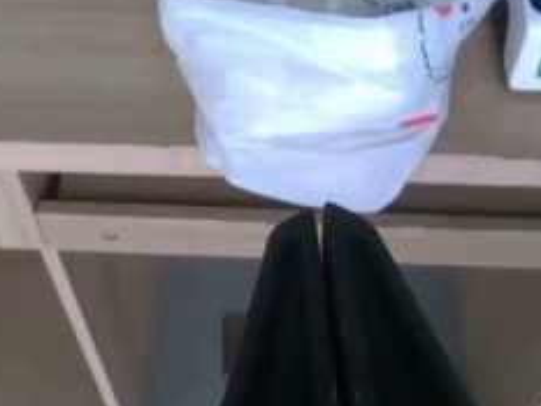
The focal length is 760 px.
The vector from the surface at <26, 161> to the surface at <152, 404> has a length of 72.0 cm.
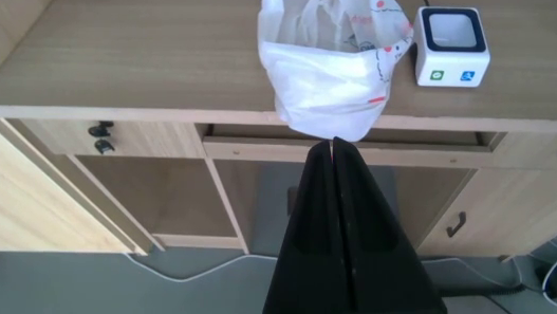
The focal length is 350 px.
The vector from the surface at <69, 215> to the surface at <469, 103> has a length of 90.2 cm.
